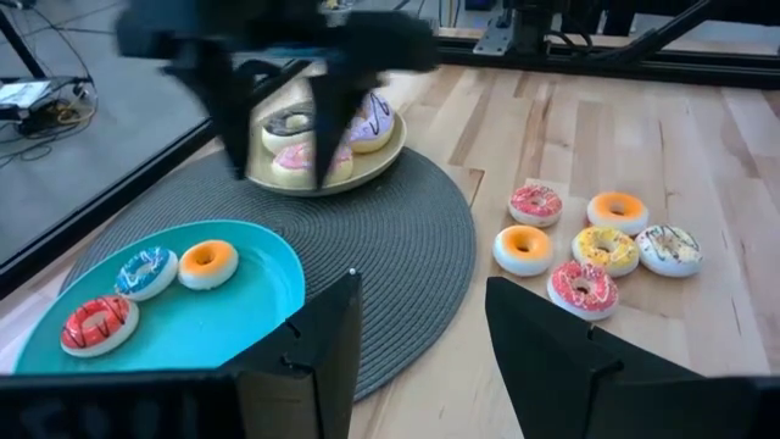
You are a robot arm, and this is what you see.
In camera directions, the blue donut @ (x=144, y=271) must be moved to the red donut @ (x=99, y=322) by 1.4 cm left, 3.4 cm down and 3.1 cm back.
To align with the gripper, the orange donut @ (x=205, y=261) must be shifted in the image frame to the right.
